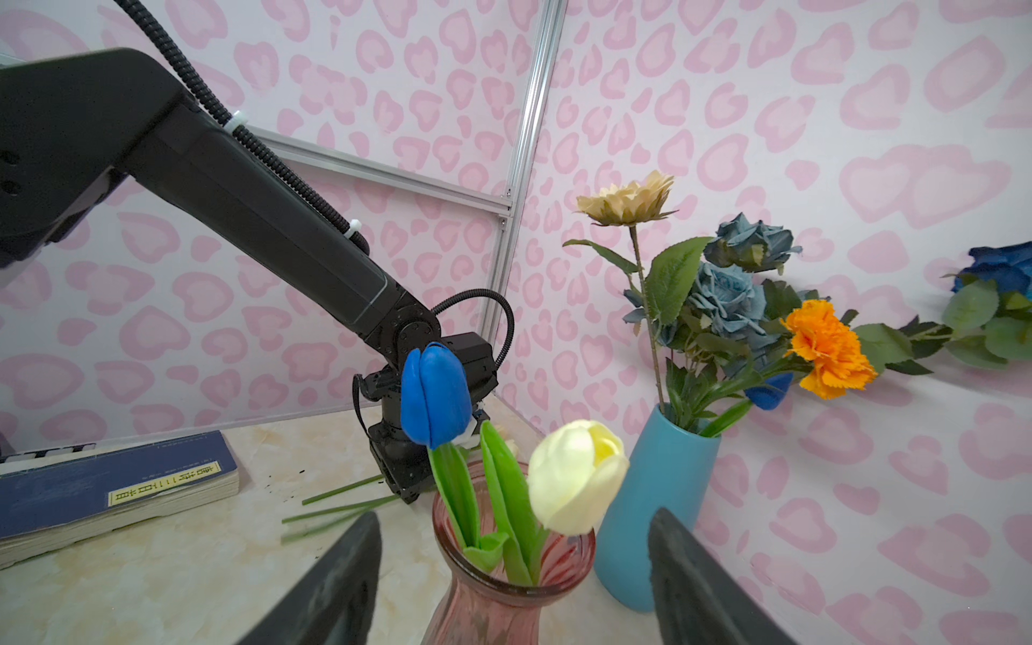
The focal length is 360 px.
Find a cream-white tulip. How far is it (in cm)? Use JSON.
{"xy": [578, 474], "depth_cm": 11.0}
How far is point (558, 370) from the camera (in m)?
0.730
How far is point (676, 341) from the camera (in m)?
0.404
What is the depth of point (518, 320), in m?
0.820
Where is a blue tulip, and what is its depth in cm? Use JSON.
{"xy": [436, 394], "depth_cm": 15.4}
